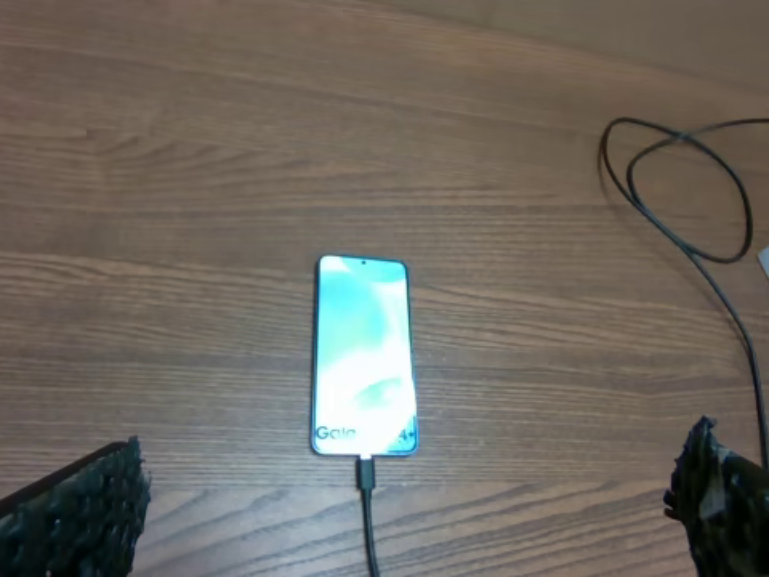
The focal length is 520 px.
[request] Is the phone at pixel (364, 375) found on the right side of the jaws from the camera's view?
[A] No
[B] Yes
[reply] A
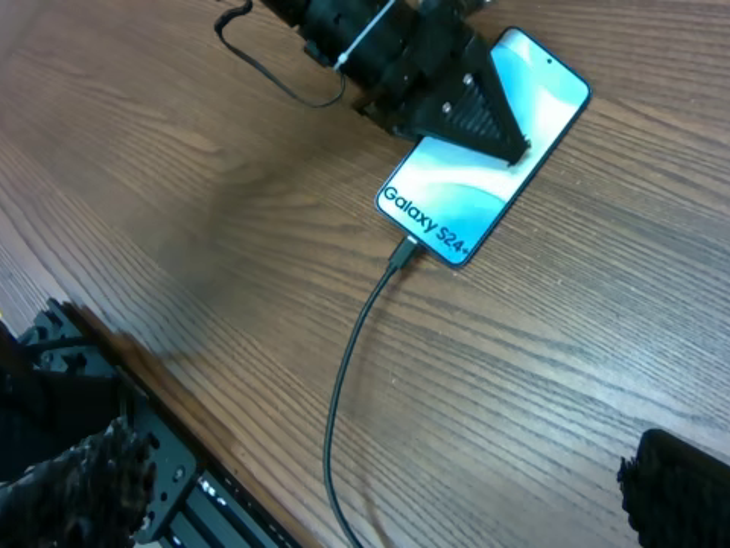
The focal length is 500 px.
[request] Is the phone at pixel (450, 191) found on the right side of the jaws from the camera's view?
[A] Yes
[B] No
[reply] A
